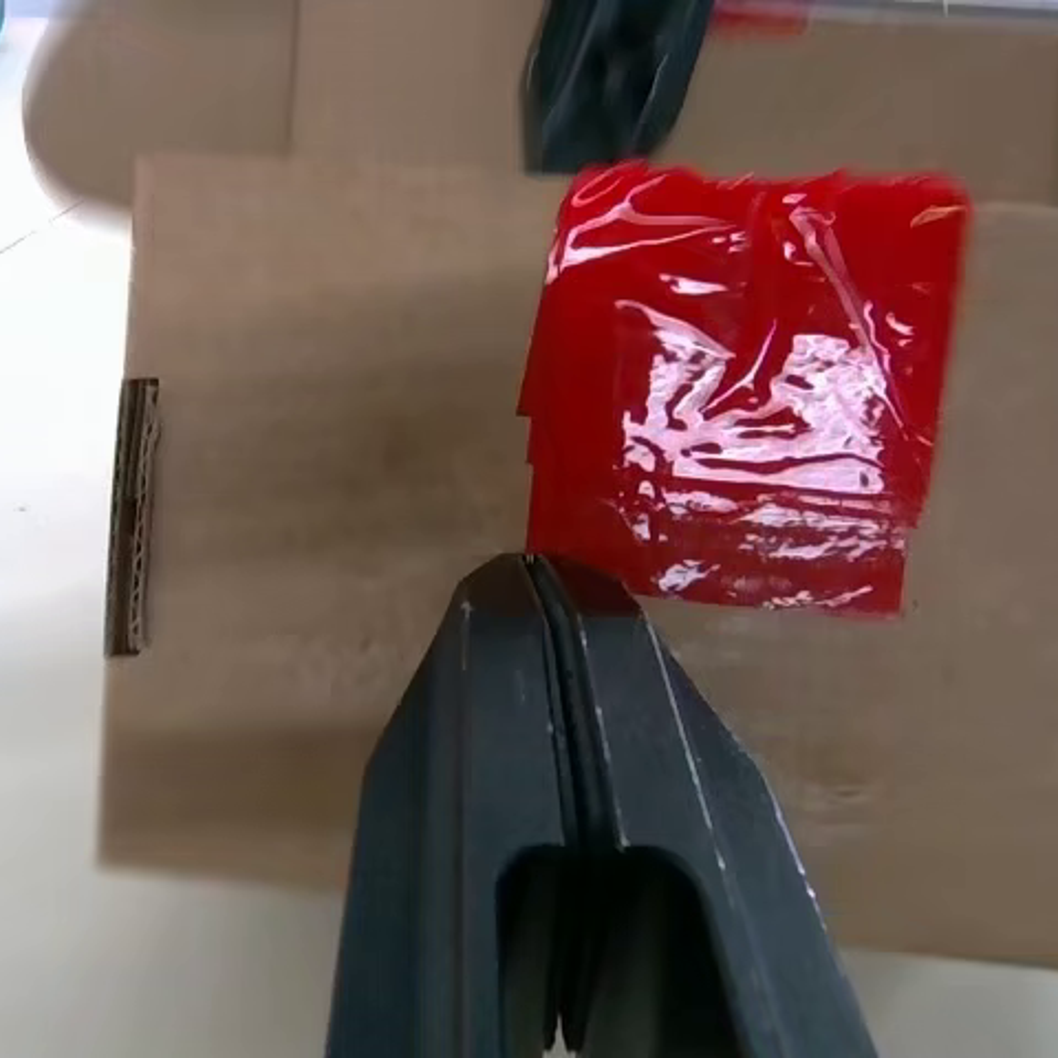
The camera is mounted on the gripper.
Starting from the middle of the photo, should the arm slide left or right to touch the red tape?
Answer:
Right
Would someone who claims the red tape lies right of the image centre be mistaken?
Answer:
No
